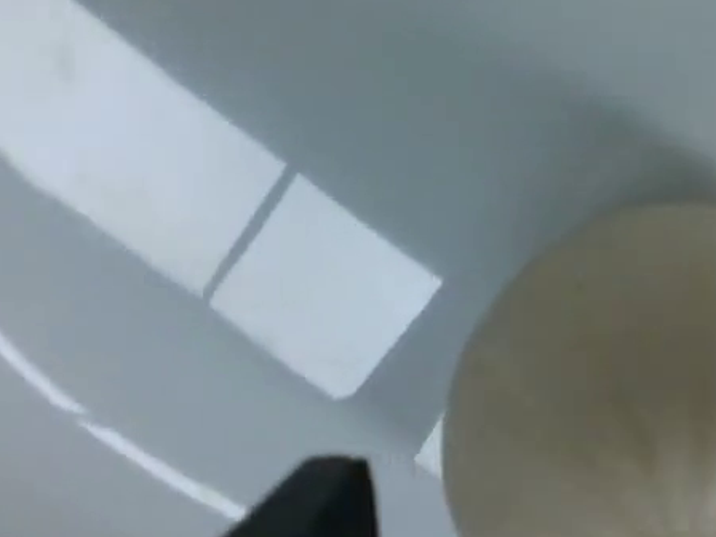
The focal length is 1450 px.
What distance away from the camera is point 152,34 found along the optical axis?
180mm

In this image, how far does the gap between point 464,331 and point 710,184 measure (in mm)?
38

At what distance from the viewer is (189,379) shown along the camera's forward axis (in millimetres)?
199

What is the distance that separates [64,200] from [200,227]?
0.060ft

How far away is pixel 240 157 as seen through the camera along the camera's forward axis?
183 millimetres

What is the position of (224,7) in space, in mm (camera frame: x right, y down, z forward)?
(-15, -31, 175)

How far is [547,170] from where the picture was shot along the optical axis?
0.549ft

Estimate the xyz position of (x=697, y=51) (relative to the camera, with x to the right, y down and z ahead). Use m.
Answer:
(0.037, -0.024, 0.155)

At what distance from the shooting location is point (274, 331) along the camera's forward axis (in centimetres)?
19.1

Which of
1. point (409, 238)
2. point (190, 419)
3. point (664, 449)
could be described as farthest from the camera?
point (190, 419)

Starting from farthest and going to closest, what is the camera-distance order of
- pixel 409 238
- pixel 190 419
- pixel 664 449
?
pixel 190 419 → pixel 409 238 → pixel 664 449

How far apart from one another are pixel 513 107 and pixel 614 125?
12 millimetres

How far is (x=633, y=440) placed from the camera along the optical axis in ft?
0.463

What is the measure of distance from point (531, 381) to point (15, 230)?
0.082 metres

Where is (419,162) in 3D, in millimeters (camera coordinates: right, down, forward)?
(7, -13, 174)

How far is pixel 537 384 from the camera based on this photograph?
0.146 m

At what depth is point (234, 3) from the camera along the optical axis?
0.174 metres

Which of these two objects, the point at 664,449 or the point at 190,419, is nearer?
the point at 664,449

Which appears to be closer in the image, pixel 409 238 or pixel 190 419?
pixel 409 238

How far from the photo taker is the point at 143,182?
0.190 metres

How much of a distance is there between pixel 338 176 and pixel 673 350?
5.4 cm
